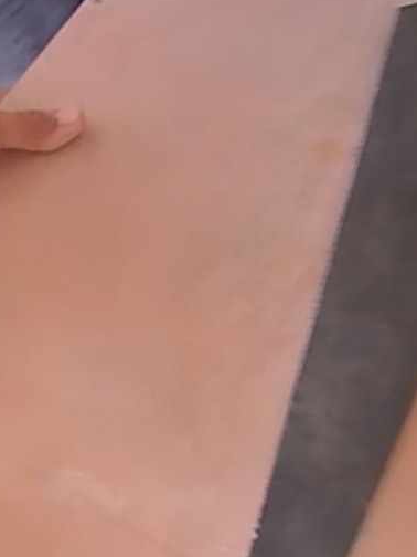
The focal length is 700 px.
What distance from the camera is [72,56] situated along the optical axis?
0.479 m

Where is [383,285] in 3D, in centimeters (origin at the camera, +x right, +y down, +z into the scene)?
(9.5, 0.6, 41.1)

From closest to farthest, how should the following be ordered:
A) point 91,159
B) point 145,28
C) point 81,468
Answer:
point 81,468 → point 91,159 → point 145,28

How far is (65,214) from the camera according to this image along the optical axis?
0.426 meters

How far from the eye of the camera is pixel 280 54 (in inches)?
19.64

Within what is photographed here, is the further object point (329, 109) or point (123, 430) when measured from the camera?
point (329, 109)

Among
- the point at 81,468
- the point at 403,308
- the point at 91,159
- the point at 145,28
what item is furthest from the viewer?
the point at 145,28

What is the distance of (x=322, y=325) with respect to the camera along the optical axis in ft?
1.324

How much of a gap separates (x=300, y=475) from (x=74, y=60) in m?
0.302

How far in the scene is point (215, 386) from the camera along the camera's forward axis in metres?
0.386

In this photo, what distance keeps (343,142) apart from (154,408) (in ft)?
0.676

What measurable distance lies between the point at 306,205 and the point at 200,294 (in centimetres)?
8.7

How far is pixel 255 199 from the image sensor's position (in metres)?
0.439

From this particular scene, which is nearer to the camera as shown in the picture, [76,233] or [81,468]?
[81,468]

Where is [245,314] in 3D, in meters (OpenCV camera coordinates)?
(0.020, 0.021, 0.404)

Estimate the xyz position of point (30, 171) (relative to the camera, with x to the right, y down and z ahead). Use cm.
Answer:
(-11.1, -6.5, 43.6)

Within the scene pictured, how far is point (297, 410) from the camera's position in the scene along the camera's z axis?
0.379 m

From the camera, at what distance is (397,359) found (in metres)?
0.387

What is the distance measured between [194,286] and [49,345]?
0.297ft

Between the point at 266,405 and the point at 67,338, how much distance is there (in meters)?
0.116

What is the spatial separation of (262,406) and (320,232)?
11.4 centimetres

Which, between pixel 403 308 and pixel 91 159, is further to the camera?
pixel 91 159

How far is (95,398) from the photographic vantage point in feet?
1.231
